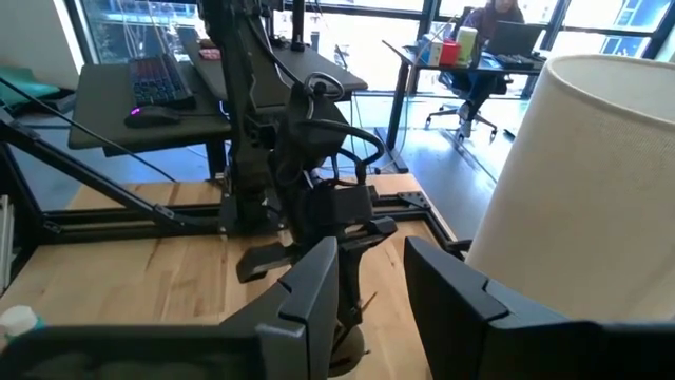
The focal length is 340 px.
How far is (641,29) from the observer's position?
396.9 cm

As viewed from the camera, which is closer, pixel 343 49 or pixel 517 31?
pixel 517 31

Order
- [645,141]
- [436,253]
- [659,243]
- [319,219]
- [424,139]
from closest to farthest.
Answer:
[436,253] → [645,141] → [659,243] → [319,219] → [424,139]

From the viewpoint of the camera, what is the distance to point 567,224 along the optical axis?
0.736 ft

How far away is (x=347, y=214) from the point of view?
0.327 meters

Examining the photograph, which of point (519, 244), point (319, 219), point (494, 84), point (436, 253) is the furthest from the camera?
point (494, 84)

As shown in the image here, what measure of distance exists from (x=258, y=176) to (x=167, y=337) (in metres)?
0.573

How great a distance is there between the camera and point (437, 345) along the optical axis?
0.079m

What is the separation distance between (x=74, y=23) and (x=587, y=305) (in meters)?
3.882

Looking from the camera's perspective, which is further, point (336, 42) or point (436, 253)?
point (336, 42)

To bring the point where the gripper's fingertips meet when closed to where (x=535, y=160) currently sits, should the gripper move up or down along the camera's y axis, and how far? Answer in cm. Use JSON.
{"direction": "up", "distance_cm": 3.9}

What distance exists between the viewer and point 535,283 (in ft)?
0.848

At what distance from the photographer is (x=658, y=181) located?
0.594 feet

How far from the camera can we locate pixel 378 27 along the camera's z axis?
11.017ft

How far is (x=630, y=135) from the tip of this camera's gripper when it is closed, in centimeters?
16.6

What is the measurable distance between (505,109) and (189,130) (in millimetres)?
3697

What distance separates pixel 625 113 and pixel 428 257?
0.168 m

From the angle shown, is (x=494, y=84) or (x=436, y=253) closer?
(x=436, y=253)

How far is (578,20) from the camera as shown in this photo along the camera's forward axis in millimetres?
3691

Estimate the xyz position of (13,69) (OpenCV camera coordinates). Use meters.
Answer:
(-2.734, -0.997, 2.789)

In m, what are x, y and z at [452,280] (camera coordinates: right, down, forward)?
(0.023, 0.019, 0.073)

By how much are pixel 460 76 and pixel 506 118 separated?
0.983m

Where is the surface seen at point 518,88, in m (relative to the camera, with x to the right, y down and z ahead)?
(1.930, -1.129, 3.755)

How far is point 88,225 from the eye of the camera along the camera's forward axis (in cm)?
61.8

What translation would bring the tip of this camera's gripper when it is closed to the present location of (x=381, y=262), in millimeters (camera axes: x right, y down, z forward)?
(58, 115, 521)

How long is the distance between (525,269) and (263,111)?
1.055 feet

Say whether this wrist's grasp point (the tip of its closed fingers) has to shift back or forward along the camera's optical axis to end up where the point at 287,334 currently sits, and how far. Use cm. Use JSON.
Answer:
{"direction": "back", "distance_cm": 6.5}
